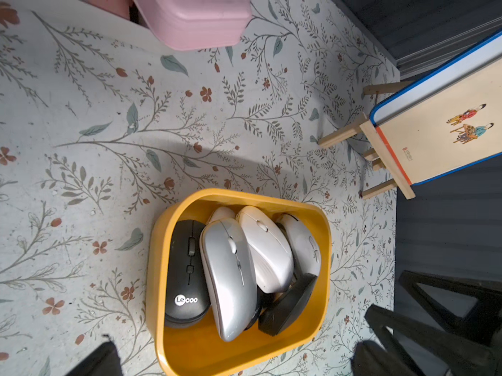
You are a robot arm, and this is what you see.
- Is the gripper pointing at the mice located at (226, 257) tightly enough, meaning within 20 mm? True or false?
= false
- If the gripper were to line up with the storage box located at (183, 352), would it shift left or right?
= left
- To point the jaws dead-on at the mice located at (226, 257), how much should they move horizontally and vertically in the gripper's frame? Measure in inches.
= left 0.3 and down 1.6
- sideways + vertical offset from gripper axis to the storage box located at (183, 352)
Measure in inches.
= left 2.0 and down 5.3
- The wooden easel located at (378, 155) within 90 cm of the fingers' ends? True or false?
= true
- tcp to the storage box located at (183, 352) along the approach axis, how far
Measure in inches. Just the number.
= 3.8
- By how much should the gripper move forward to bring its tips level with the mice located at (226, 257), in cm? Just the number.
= 11.6
